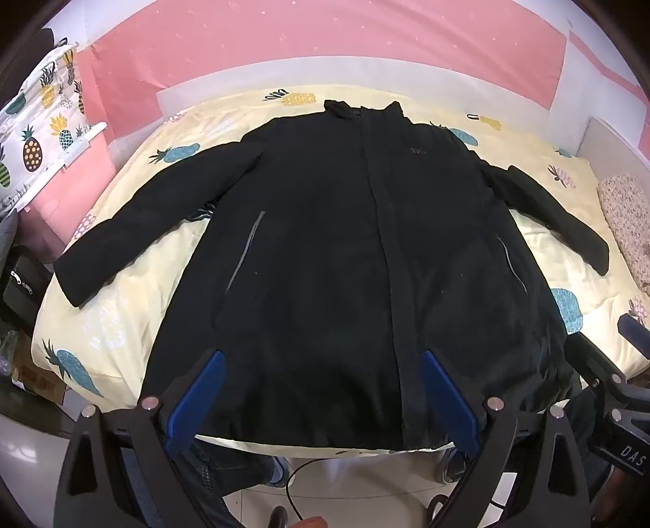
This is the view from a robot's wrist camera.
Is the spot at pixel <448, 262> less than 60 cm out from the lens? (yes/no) yes
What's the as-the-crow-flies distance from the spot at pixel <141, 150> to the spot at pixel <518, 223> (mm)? 1011 mm
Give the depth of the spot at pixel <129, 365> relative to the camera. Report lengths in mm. 210 mm
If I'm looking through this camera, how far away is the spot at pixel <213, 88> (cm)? 67.2 cm
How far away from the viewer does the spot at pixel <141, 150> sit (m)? 0.557 m
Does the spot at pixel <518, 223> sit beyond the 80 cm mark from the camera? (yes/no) no
